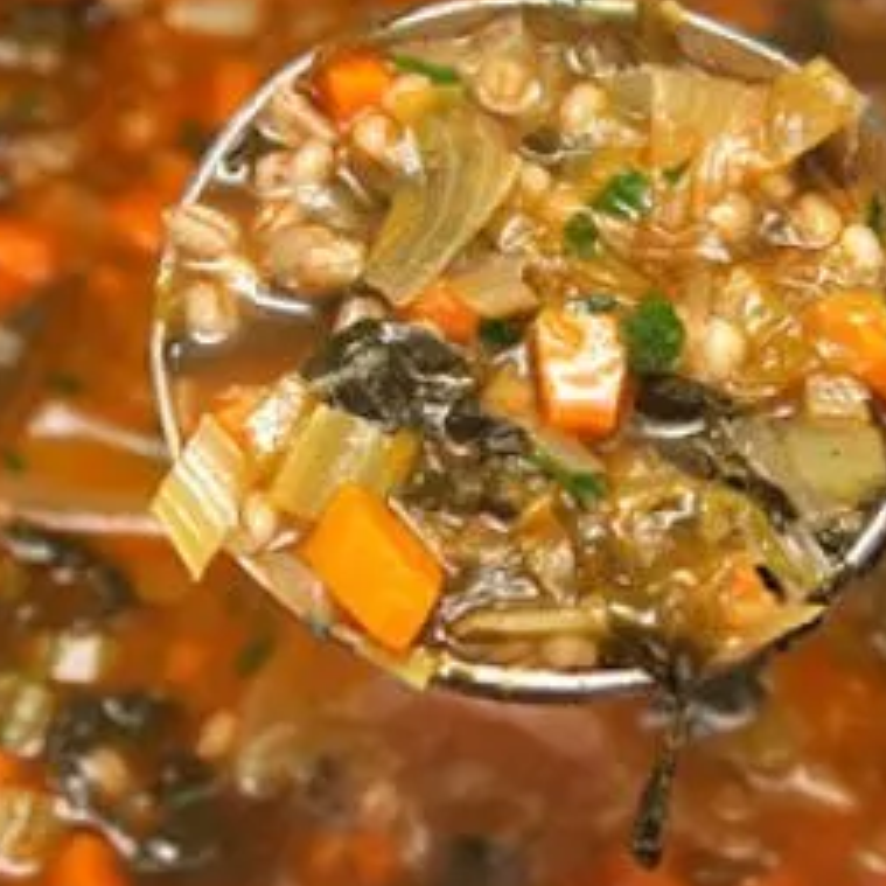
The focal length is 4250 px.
<question>Find the depth of the diced carrot at x=376, y=565.</question>
<answer>0.448 m</answer>
<question>depth check: the spot at pixel x=660, y=337 vs the spot at pixel x=64, y=225, which is farther</question>
<answer>the spot at pixel x=64, y=225</answer>
<question>Between the spot at pixel x=64, y=225 and the diced carrot at x=376, y=565, what's the distance?</question>
<answer>0.103 m</answer>
<question>How far is the spot at pixel x=544, y=250 from the chopped onion at x=443, y=201?</question>
<answer>0.013 m</answer>
<question>Depth reading at the chopped onion at x=443, y=201?</question>
<answer>0.473 m</answer>
<question>Depth to the spot at pixel x=544, y=250, please.</question>
<answer>0.469 m</answer>
<question>Please tell me the depth of the spot at pixel x=873, y=166 as seen from the camera.</question>
<answer>0.484 m</answer>
